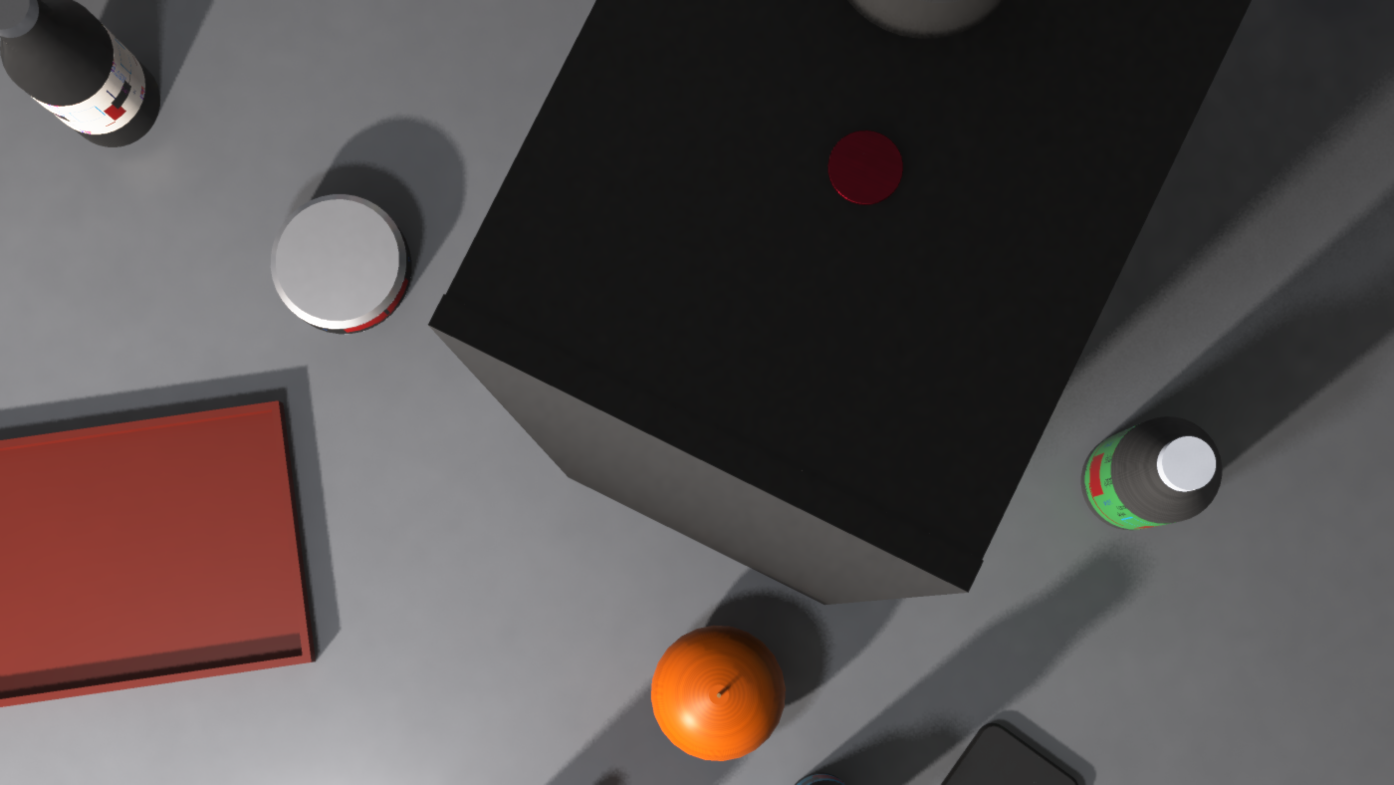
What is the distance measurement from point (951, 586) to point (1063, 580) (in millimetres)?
743

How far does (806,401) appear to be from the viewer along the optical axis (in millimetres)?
663

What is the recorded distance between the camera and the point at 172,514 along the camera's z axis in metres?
1.391

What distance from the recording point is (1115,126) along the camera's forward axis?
2.204ft

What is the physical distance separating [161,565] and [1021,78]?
0.862 meters

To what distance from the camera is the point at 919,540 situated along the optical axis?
65.9 centimetres

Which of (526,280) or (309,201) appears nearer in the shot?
(526,280)

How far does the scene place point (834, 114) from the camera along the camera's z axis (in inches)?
26.46

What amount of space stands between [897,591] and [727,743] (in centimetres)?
50.3

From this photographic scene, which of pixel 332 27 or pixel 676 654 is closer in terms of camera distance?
pixel 676 654

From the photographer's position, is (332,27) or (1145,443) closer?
(1145,443)

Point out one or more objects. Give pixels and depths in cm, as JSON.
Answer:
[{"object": "coin", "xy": [865, 167], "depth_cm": 66.8}, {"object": "bottle", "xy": [1152, 474], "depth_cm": 125.2}]

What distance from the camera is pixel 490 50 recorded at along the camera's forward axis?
142.5cm

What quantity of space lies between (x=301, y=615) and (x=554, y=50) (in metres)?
0.394

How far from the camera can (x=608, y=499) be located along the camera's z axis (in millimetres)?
1396

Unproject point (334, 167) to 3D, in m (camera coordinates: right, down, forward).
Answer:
(-0.233, -0.144, 1.417)

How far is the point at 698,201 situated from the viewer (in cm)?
66.9

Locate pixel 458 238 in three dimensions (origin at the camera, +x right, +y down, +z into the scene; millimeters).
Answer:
(-152, -98, 1412)
